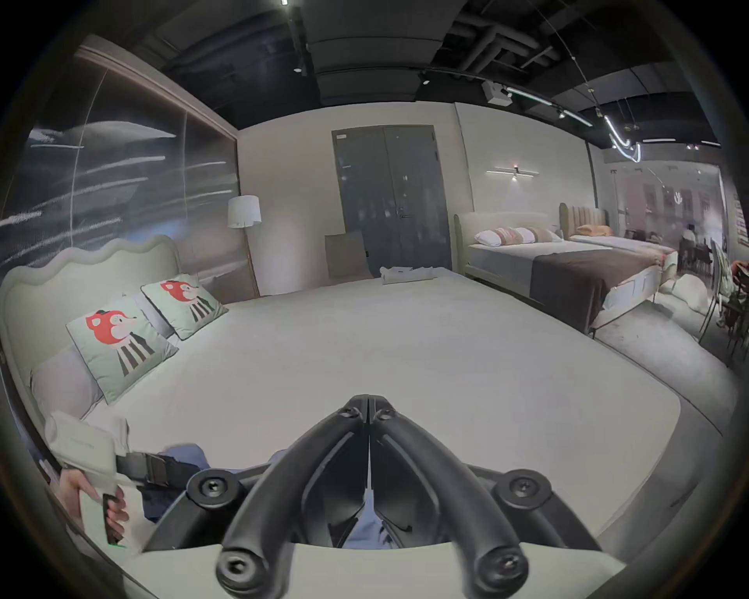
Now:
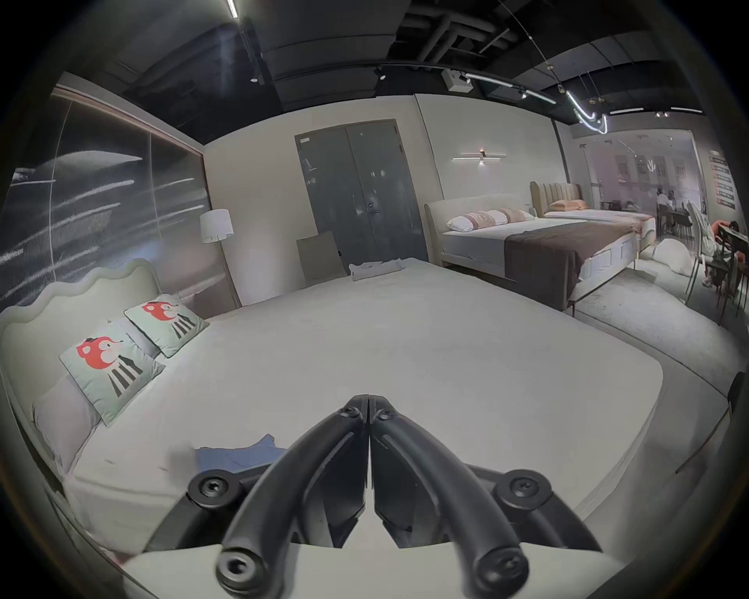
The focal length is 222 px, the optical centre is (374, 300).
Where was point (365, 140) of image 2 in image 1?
[401, 143]
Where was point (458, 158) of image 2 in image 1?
[491, 171]
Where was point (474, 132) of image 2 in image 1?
[509, 147]
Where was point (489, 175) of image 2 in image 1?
[521, 191]
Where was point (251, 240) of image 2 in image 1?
[277, 231]
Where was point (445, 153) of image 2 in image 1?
[480, 164]
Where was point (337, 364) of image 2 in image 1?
[373, 371]
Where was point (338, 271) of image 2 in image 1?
[363, 272]
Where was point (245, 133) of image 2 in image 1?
[281, 124]
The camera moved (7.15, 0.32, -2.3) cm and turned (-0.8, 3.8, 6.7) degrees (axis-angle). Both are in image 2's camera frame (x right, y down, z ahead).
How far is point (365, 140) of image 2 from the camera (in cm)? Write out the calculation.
Match in image 1: (401, 143)
Lens distortion: too large to triangulate
Depth by eye: about 254.4 cm
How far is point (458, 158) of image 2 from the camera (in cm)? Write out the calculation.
Match in image 1: (491, 171)
Lens distortion: too large to triangulate
Depth by eye: about 280.4 cm
